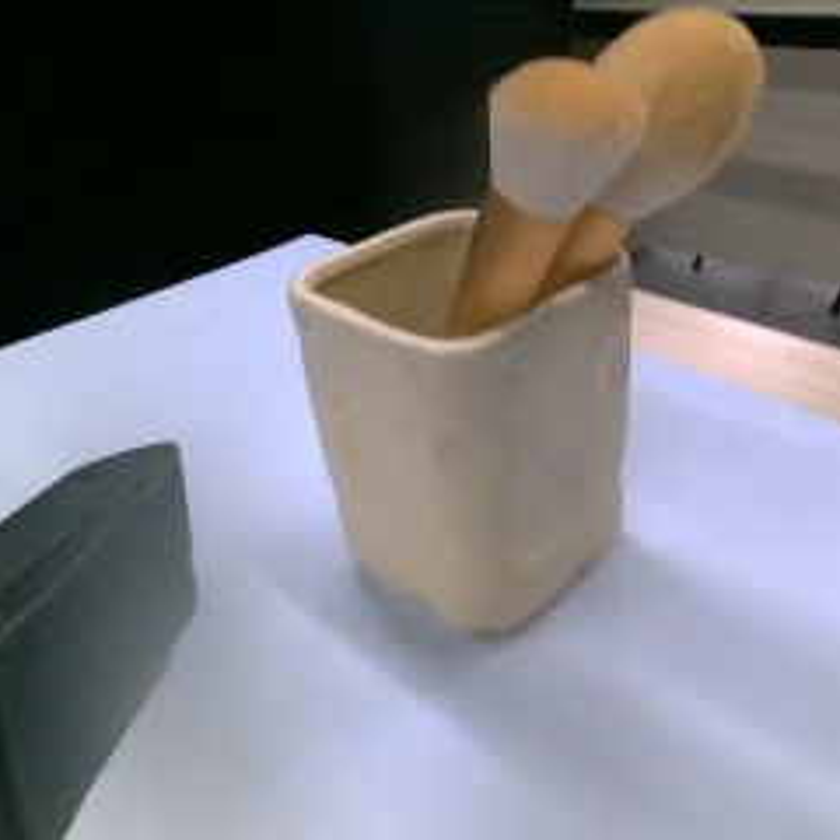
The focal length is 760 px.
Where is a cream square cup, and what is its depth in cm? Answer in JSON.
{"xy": [467, 425], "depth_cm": 19.2}
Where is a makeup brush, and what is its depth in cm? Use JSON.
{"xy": [565, 120], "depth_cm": 15.1}
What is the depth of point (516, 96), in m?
0.156
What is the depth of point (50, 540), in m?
0.068
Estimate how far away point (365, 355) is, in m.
0.199
